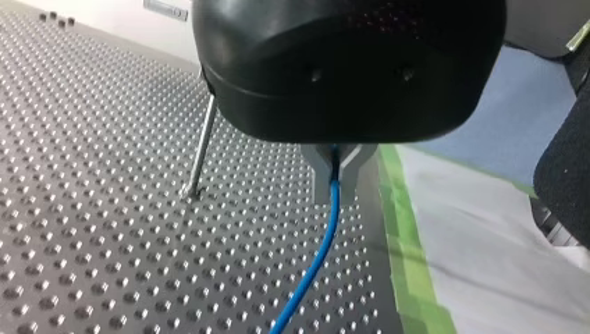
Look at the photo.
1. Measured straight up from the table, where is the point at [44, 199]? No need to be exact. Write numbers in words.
zero centimetres
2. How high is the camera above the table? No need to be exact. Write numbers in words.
twenty-one centimetres
